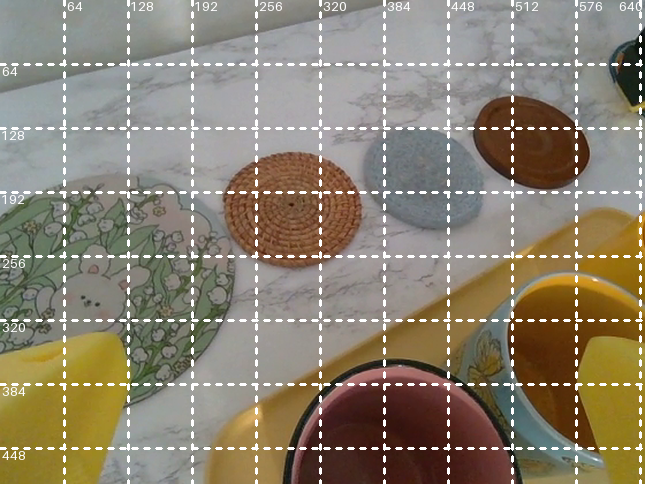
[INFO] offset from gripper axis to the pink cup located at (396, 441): right by 3 cm, down by 17 cm
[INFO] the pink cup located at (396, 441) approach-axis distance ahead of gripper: 10 cm
